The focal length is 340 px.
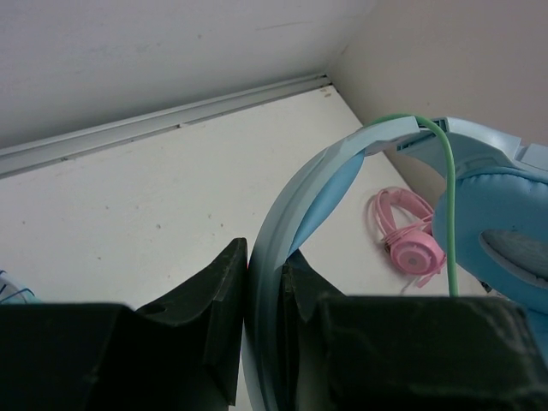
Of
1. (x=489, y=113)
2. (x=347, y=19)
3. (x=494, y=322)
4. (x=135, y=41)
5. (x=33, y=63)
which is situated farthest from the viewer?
(x=347, y=19)

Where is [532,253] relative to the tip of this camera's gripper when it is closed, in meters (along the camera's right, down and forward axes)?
(0.134, 0.005, 0.016)

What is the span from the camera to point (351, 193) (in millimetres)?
779

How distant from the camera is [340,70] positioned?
0.98 metres

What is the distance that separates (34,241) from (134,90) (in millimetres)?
296

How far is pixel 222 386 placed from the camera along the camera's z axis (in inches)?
2.98

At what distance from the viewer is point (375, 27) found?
0.85 m

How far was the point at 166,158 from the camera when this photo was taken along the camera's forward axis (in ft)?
1.97

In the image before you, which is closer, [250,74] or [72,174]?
[72,174]

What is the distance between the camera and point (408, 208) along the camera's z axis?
810 millimetres

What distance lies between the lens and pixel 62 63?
45.6 cm

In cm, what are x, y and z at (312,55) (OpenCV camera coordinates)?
(9.3, -40.2, 86.4)

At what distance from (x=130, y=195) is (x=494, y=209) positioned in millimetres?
514

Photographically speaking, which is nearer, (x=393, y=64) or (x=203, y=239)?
(x=203, y=239)

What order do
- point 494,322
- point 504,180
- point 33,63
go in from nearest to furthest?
point 494,322 < point 504,180 < point 33,63

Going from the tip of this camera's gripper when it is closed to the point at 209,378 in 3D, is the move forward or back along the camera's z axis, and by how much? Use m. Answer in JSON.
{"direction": "back", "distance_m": 0.084}

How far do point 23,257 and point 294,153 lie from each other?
523 millimetres

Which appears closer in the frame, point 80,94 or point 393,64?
point 80,94

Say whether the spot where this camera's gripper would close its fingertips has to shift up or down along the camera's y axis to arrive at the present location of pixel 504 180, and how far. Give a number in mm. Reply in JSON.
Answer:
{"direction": "up", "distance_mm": 30}

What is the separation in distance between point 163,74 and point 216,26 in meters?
0.12

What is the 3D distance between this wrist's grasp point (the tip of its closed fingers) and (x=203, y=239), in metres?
0.43

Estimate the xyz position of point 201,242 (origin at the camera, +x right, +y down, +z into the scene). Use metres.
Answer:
(-0.126, 0.055, 0.563)

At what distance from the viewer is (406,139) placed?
0.14m

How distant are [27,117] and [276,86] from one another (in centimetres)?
53.7

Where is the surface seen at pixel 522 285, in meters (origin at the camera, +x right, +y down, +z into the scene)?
(0.136, 0.042, 0.182)

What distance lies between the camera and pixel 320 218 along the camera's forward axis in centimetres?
12.6

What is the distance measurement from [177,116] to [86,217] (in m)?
0.27
